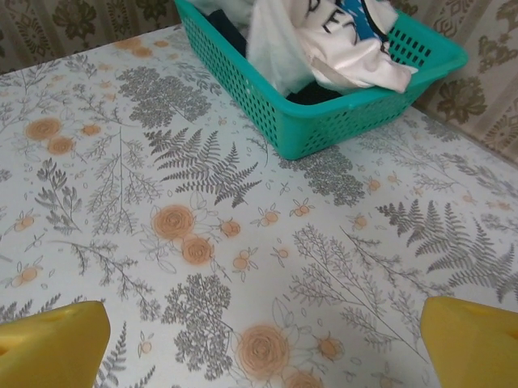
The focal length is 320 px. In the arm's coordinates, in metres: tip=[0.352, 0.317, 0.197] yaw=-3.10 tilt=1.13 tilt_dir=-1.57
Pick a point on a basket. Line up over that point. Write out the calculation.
Basket: at (297, 129)
Going straight down, the gripper lands: below the picture
Error right in the picture: about 0.046 m
Error up in the picture: about 0.214 m
Picture right, in the arm's axes = (cos(yaw), sin(yaw)) = (cos(-3.10), sin(-3.10)) = (-0.999, -0.042)
Picture up, in the arm's axes = (-sin(yaw), cos(yaw)) = (0.042, -0.999)
Move = error right * picture right + error up * picture up = 0.046 * (-0.999, -0.042) + 0.214 * (0.042, -0.999) = (-0.037, -0.216) m
Target = tip + move = (0.352, 0.317) + (-0.037, -0.216) = (0.315, 0.101) m
Distance to move = sqrt((-0.037)^2 + (-0.216)^2) = 0.219 m
Lined up before moving (within 0.02 m)? 0.219 >= 0.02, so no
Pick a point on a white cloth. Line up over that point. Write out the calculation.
White cloth: at (303, 42)
Going straight down, the gripper lands: below the picture
Error right in the picture: about 0.045 m
Error up in the picture: about 0.268 m
Picture right, in the arm's axes = (cos(yaw), sin(yaw)) = (cos(-3.10), sin(-3.10)) = (-0.999, -0.042)
Picture up, in the arm's axes = (-sin(yaw), cos(yaw)) = (0.042, -0.999)
Move = error right * picture right + error up * picture up = 0.045 * (-0.999, -0.042) + 0.268 * (0.042, -0.999) = (-0.034, -0.270) m
Target = tip + move = (0.352, 0.317) + (-0.034, -0.270) = (0.318, 0.047) m
Distance to move = sqrt((-0.034)^2 + (-0.270)^2) = 0.272 m
Lined up before moving (within 0.02 m)? 0.272 >= 0.02, so no
